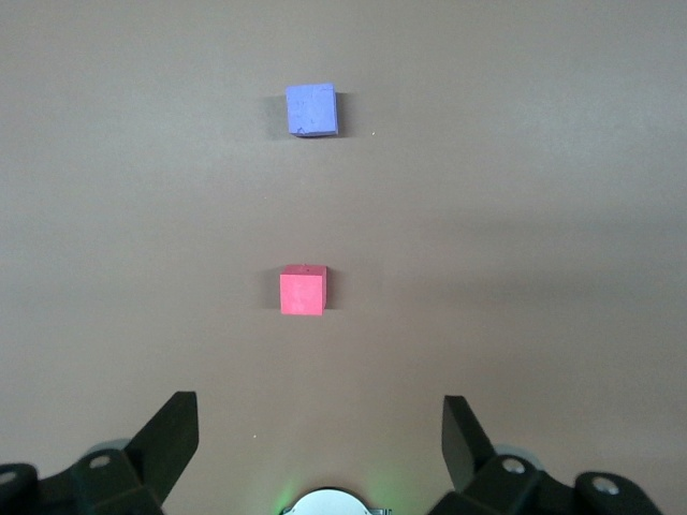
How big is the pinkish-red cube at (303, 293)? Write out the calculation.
Real span ≈ 7.2 cm
Edge pixels: (303, 265), (303, 314)
Span in pixels = 314 - 265 = 49 px
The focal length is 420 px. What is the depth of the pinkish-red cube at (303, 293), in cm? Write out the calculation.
Depth = focal length · real span / span in pixels = 420 · 7.2 / 49 = 61.7 cm
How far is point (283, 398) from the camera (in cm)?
68.6
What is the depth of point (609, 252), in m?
0.61
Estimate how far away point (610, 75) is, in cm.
56.3
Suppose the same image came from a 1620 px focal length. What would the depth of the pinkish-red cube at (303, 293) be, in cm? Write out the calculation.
Depth = focal length · real span / span in pixels = 1620 · 7.2 / 49 = 238.0 cm
